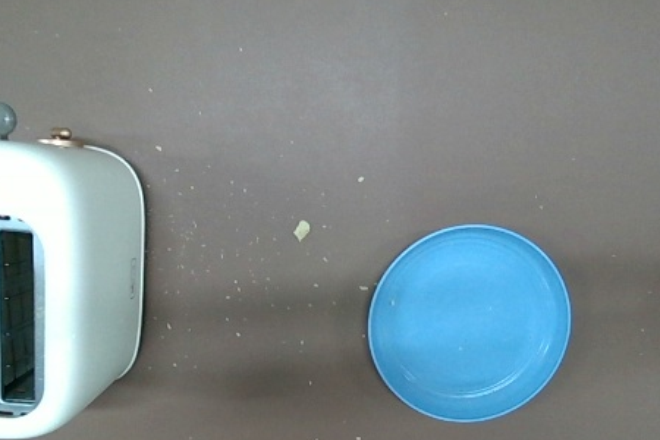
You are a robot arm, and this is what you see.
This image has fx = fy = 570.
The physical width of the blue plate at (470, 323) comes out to 20 cm.
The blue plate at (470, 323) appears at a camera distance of 57 cm.
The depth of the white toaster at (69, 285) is 41 cm.
